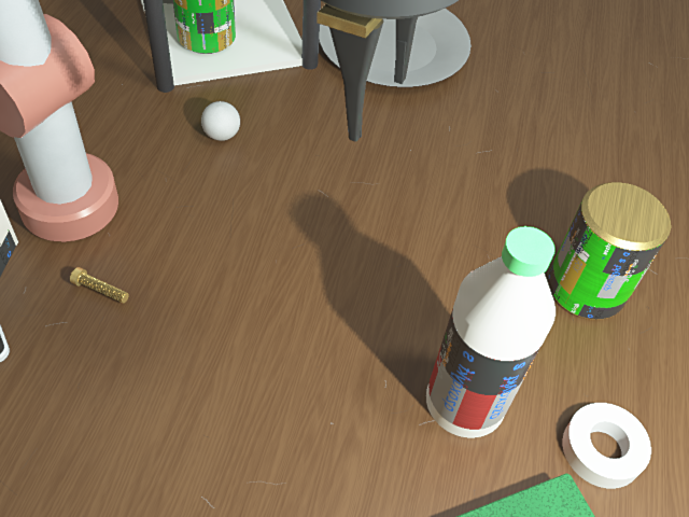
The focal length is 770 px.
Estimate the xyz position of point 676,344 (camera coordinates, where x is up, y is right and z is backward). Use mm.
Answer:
(-77, 298, -690)

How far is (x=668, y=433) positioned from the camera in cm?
63.5

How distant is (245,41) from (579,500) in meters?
0.615

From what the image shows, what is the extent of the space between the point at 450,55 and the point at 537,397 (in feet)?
1.447

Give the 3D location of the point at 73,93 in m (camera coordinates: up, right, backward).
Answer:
(0.133, -0.218, -0.620)

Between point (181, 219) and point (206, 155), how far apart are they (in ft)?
0.289

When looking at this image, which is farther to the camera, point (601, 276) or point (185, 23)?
point (185, 23)

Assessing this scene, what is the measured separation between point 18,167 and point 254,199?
0.238 m

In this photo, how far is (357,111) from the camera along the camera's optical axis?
0.381m

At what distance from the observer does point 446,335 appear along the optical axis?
563 mm

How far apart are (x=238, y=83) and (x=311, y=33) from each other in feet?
0.324

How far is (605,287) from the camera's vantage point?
65.6cm

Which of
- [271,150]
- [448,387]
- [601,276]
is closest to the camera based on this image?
[448,387]

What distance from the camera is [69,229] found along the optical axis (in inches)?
27.45

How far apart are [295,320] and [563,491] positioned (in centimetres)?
26.1

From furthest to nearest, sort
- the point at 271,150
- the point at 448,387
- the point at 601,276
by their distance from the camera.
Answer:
the point at 271,150
the point at 601,276
the point at 448,387

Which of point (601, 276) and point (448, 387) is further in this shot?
point (601, 276)

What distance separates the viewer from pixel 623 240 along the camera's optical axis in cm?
61.4

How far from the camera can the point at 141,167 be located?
77.7 centimetres

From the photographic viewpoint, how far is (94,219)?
27.71 inches

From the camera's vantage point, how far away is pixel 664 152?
84.3 cm

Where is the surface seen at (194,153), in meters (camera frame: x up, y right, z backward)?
(0.108, -0.155, -0.794)
